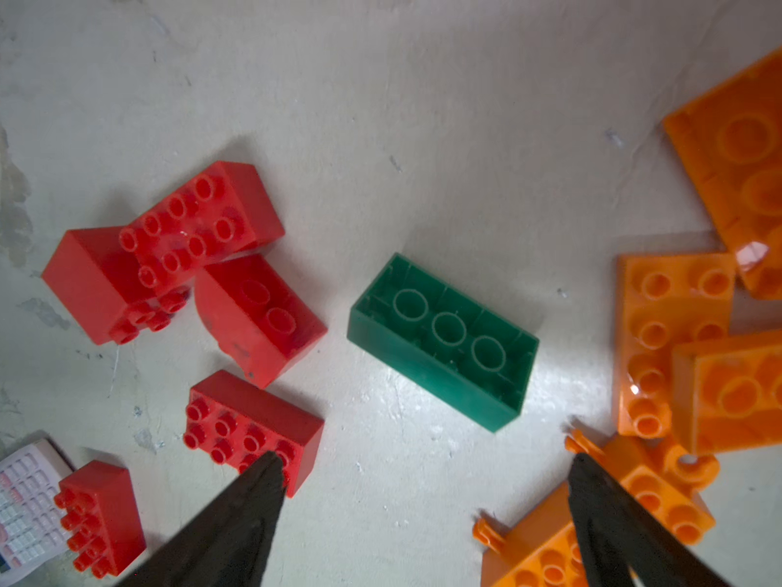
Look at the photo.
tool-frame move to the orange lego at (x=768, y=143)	9.1 cm to the right; 8.0 cm up; 3.1 cm forward
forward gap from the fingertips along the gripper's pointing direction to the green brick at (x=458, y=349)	3.5 cm
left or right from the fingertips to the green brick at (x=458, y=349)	Right
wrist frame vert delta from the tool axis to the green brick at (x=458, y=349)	1.6 cm up
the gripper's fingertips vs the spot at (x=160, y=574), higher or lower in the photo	Higher
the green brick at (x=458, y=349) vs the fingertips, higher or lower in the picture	Higher
